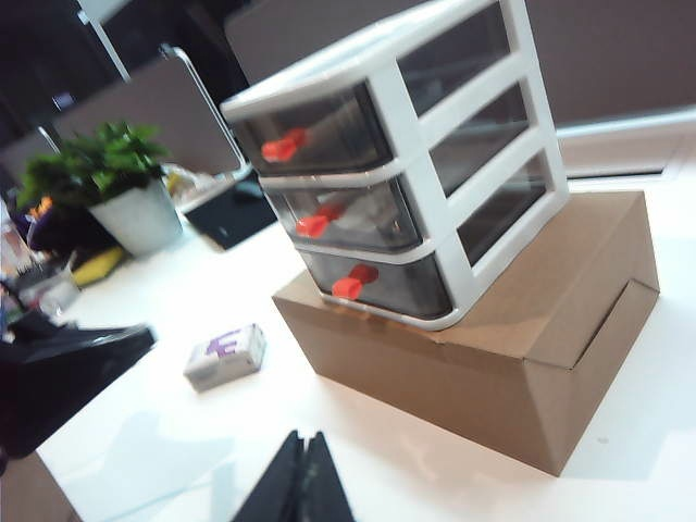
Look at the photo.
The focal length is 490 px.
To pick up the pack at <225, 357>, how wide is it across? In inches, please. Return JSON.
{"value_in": 2.0}

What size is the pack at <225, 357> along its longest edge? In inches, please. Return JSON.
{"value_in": 3.4}

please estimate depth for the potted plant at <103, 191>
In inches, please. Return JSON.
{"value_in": 36.4}

